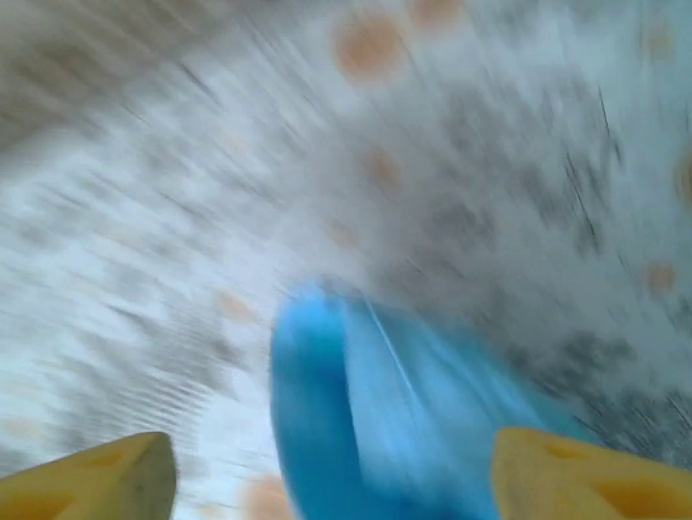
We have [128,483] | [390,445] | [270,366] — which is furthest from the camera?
[270,366]

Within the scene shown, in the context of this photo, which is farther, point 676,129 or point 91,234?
point 91,234

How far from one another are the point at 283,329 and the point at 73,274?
15.9 centimetres

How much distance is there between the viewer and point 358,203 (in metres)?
0.282

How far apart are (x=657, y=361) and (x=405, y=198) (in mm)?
141

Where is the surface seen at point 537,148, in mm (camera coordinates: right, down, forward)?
(95, -55, 256)

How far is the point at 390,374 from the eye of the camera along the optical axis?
0.776ft

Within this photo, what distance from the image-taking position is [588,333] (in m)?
0.248

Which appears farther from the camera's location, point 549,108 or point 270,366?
point 270,366

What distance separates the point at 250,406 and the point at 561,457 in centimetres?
24.3

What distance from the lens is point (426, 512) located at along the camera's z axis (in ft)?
0.750

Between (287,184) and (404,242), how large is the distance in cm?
7.6

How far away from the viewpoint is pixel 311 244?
28.9 centimetres

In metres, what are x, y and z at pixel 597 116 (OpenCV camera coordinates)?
(0.121, -0.069, 0.249)

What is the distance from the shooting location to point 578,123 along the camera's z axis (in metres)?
0.251

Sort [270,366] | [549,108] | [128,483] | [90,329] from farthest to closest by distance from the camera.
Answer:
[90,329]
[270,366]
[549,108]
[128,483]

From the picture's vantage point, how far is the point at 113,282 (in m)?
0.328

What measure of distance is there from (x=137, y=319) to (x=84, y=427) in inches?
3.30

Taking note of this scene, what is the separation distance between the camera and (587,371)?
24.8cm

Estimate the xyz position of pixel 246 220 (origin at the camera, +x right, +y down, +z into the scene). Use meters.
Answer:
(-0.059, -0.023, 0.301)

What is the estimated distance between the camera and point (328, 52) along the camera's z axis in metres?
0.289

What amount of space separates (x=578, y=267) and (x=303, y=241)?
143mm

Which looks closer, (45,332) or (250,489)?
(250,489)
